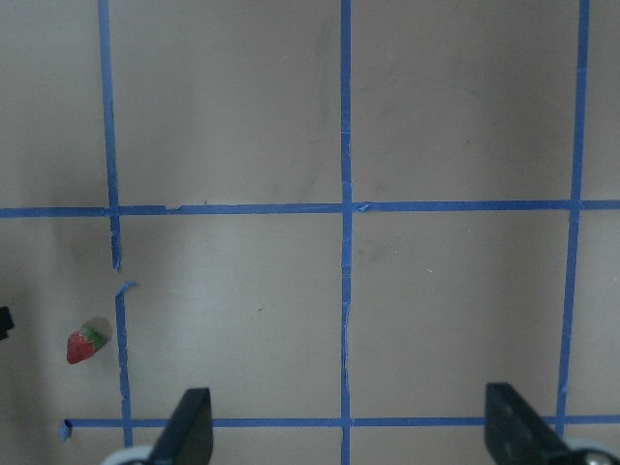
Operator: How far is the spot at pixel (2, 289) from the spot at pixel (178, 240), in centimetres?
Robot: 20.1 centimeters.
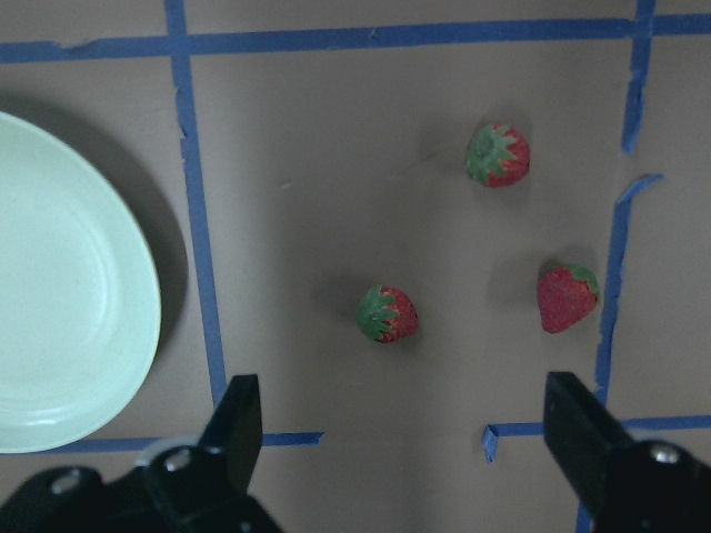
Operator: How far is the spot at pixel (317, 423) from the spot at pixel (259, 341), in centimetres?
Robot: 6.7 centimeters.
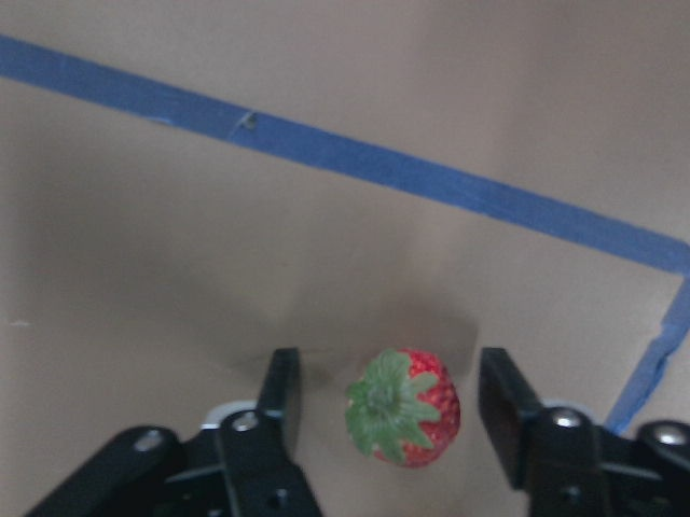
Operator: How far is the spot at pixel (204, 225) from the spot at pixel (601, 17), in centimetres?
Robot: 11.6 centimeters.
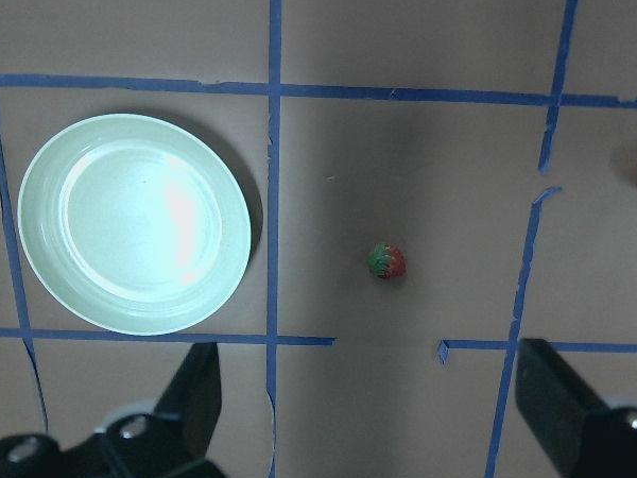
Operator: How far is the spot at pixel (316, 9) from the spot at pixel (62, 460), in centimetres?
Robot: 37.6 centimeters.
